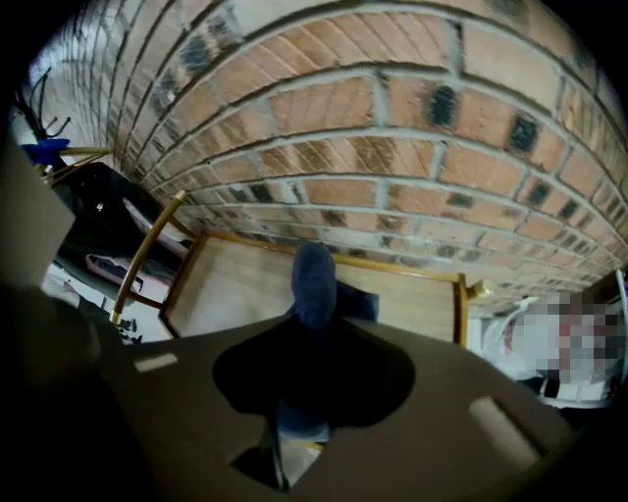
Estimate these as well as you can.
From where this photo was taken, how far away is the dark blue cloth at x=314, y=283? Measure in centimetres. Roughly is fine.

10

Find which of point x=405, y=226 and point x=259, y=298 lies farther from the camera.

point x=259, y=298

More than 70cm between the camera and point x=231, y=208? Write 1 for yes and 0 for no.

0

